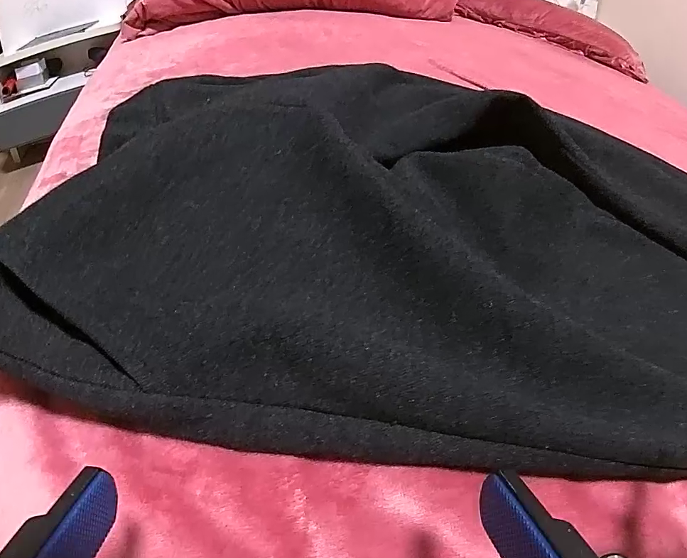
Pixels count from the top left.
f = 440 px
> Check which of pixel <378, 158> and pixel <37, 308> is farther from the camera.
Pixel <378, 158>
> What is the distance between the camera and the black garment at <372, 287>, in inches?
8.4 inches
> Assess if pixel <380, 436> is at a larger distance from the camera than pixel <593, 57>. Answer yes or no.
No
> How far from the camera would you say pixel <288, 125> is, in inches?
10.5 inches
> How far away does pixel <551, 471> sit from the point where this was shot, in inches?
6.4 inches
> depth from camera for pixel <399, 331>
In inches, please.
7.9 inches
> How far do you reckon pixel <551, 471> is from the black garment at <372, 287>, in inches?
4.8 inches
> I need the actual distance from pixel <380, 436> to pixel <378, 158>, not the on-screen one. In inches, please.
7.7 inches
